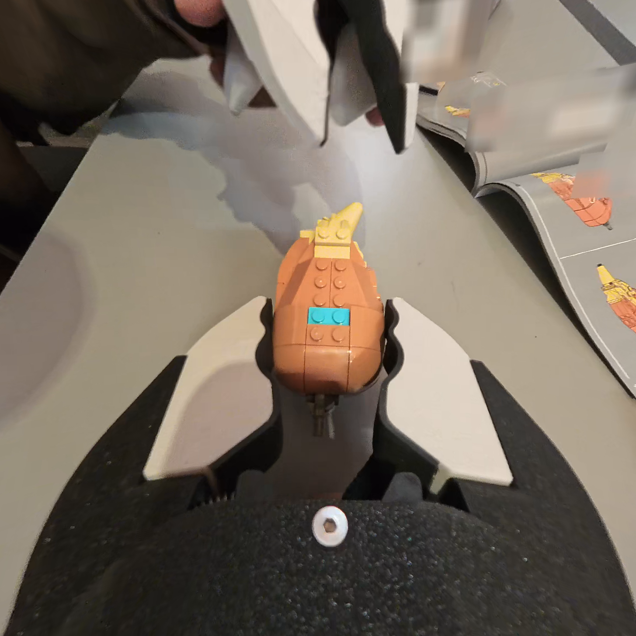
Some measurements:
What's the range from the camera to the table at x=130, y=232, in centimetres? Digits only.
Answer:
22.2
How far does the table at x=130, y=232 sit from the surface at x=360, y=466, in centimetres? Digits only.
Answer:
22.1
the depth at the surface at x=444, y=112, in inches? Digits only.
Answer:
11.2
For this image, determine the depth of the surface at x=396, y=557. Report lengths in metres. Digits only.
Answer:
0.046
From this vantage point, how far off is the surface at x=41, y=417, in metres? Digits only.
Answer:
0.162
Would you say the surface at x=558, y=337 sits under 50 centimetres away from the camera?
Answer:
yes
